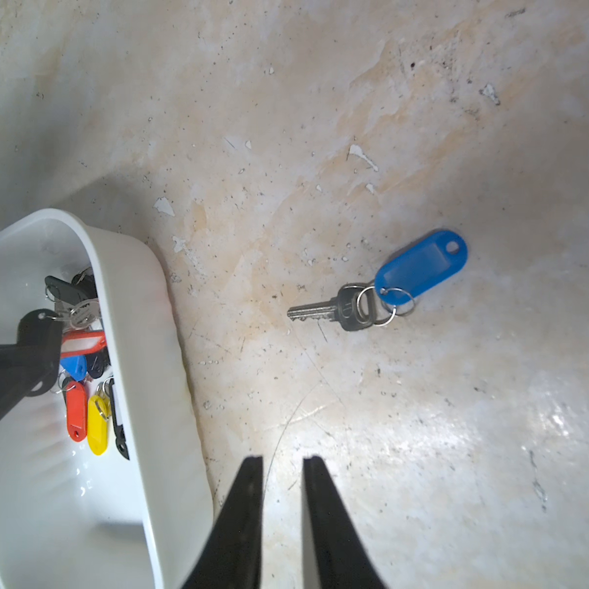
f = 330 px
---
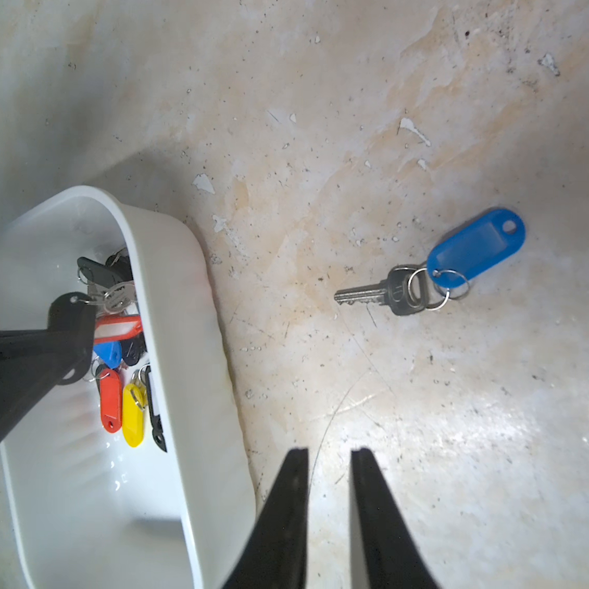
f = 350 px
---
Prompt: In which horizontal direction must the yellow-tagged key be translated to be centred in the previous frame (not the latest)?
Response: right

